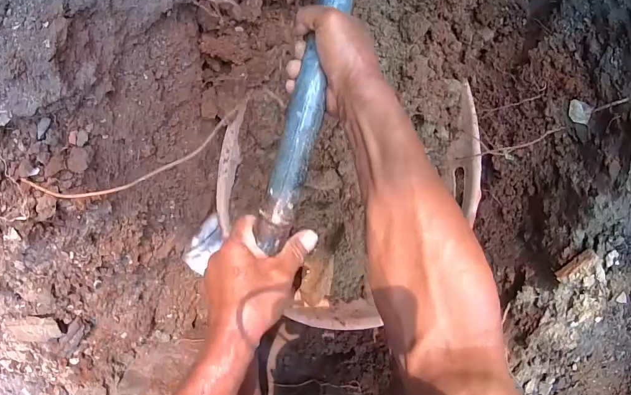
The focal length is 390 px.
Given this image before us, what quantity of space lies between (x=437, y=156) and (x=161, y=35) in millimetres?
451

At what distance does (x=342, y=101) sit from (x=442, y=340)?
20.4 centimetres

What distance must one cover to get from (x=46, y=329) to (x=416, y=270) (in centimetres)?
50.6

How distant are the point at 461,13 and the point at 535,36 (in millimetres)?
122

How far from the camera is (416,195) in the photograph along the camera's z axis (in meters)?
0.272

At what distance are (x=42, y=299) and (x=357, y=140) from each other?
0.460 m

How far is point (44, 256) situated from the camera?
0.388 m

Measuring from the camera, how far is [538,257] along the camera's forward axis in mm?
526

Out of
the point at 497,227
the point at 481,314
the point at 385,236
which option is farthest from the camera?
the point at 497,227

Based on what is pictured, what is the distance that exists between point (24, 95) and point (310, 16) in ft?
0.861

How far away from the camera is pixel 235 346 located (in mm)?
289

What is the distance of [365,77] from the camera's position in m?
0.299

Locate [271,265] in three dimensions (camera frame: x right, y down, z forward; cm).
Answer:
(-3.7, 6.0, 33.1)

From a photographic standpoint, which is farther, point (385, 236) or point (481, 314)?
point (385, 236)

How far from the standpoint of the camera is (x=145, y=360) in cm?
60.7

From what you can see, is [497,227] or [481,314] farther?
[497,227]

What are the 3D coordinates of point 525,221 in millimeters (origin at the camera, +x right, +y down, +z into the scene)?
(352, 35, 567)

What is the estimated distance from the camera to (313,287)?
1.906 feet

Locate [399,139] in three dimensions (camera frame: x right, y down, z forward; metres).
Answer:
(0.065, -0.044, 0.287)

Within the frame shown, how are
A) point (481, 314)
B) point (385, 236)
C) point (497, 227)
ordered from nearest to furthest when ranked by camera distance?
point (481, 314) < point (385, 236) < point (497, 227)

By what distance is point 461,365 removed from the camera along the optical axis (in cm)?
23.0

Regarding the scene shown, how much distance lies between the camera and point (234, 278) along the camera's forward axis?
314 millimetres
